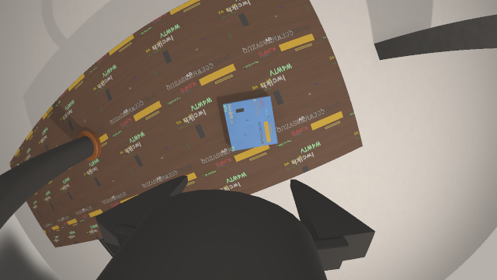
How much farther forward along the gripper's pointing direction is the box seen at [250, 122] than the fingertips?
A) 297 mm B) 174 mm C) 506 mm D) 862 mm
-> A)
